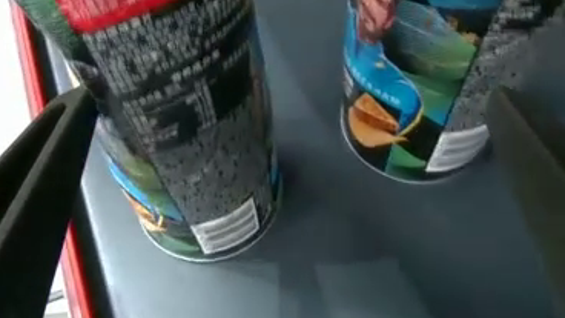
Input: Tell me: the back can at 436,28 or the point at 315,269, which is nearer the camera?
Output: The back can at 436,28
Input: How much further from the lens than the point at 481,83 is the point at 94,277?
Output: Roughly 0.056 m
Input: From the camera's point of view, is the point at 439,154 more than 0.12 m away? (Y/N)
Output: Y
Input: How far back from the lens is the point at 122,2?
Output: Roughly 0.097 m
Input: how about the point at 46,125, is it farther than 0.061 m from the camera
(Y/N)
Output: Y
Input: Need depth of the point at 356,194 from the camera.
Output: Roughly 0.223 m
Input: Please determine how far apart the point at 46,125 and the back can at 436,28 are.
Output: Roughly 0.107 m
